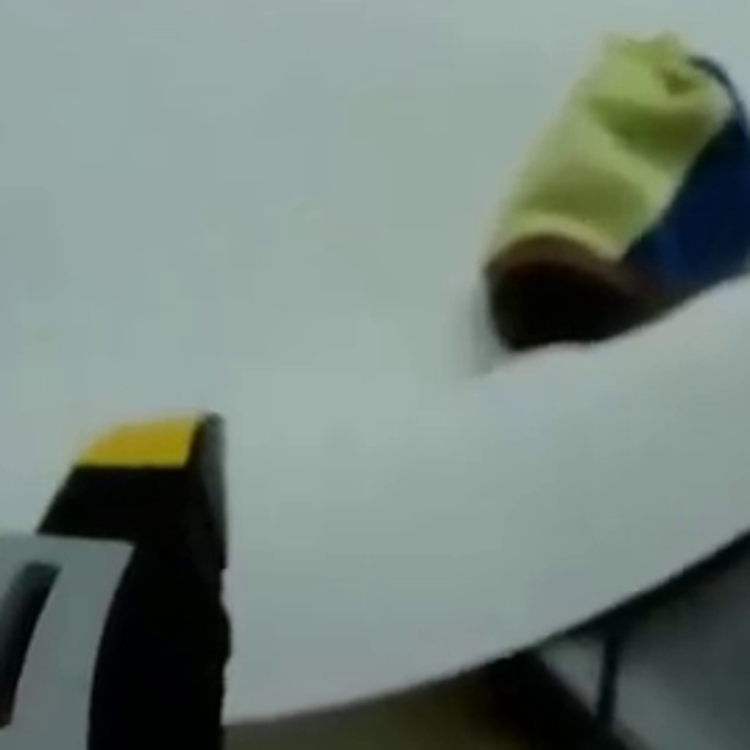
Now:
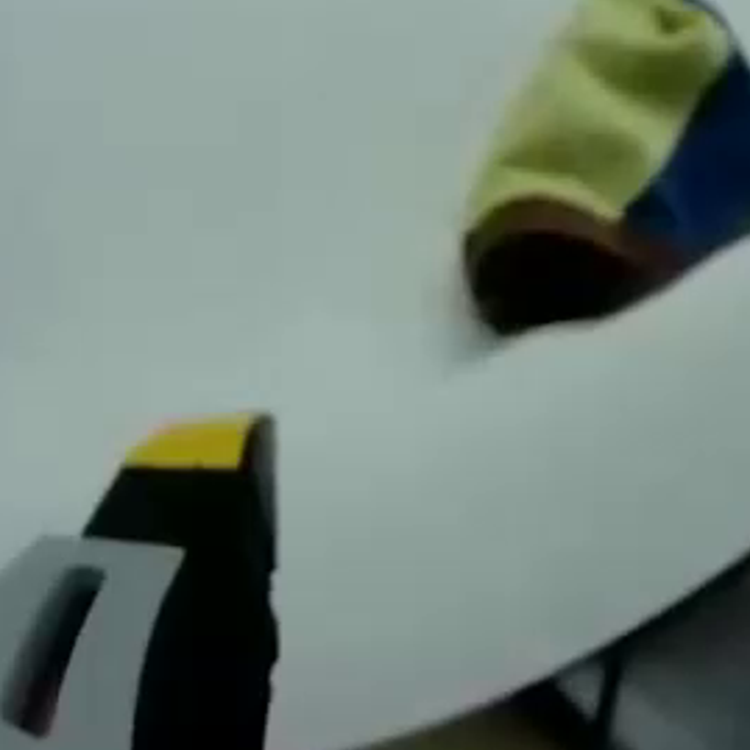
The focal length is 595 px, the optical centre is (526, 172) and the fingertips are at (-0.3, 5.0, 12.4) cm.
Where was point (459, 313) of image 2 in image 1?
[479, 331]
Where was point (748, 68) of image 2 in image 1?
[746, 128]
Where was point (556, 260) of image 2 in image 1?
[563, 290]
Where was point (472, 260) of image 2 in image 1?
[491, 287]
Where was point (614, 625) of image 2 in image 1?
[594, 605]
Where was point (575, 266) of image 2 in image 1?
[579, 296]
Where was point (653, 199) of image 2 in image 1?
[652, 241]
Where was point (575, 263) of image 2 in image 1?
[579, 294]
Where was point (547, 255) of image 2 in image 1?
[556, 284]
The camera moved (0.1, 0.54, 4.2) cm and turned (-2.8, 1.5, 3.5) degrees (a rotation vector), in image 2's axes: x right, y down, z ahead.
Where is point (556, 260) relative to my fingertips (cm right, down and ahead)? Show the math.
Match in image 1: (563, 290)
Lens distortion: small
Corrected for the turn = (563, 290) rotated by (2.8, -1.5, -3.5) degrees = (553, 258)
Parallax in x = 553 - 556 = -3 px, too small to triangulate
Depth ≈ 26.7 cm
Right of the camera = (x - centre x) * depth / focal length = (556 - 526) * 26.7 / 595 = 1.3 cm
Down from the camera = (y - centre y) * depth / focal length = (260 - 172) * 26.7 / 595 = 3.9 cm
From the fingertips = (right, down, depth) - fingertips = (1.3, 3.9, 26.7) - (-0.3, 5.0, 12.4) = (1.6, -1.1, 14.3) cm
Would the fingertips close on that exact spot? no
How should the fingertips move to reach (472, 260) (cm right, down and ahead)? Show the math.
Match in image 1: (491, 287)
Lens distortion: small
Corrected for the turn = (491, 287) rotated by (2.8, -1.5, -3.5) degrees = (482, 260)
Parallax in x = 482 - 472 = 10 px
Pixels from centre = 482 - 526 = -44 px
Depth = (focal length * move right - pixels from centre * move ahead) / parallax = (595 * 0.1 - (-44) * 4.2) / 10 = (59.5 - (-184.8)) / 10 = 244.3 / 10 = 24.4 cm
Right of the camera = (x - centre x) * depth / focal length = (472 - 526) * 24.4 / 595 = -2.2 cm
Down from the camera = (y - centre y) * depth / focal length = (260 - 172) * 24.4 / 595 = 3.6 cm
From the fingertips = (right, down, depth) - fingertips = (-2.2, 3.6, 24.4) - (-0.3, 5.0, 12.4) = (-1.9, -1.4, 12.0) cm
Would the fingertips close on that exact spot? no
